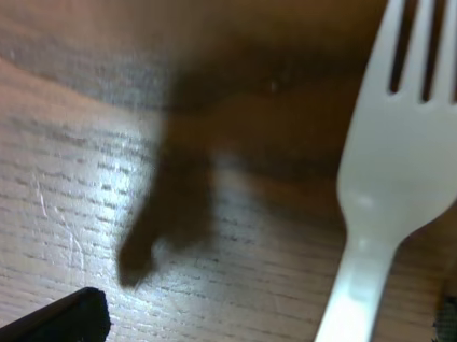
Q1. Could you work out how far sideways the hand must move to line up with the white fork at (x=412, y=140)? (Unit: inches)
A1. Looks like 1.1 in right.

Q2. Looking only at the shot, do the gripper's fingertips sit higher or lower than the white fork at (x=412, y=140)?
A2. The gripper's fingertips are lower in the shot.

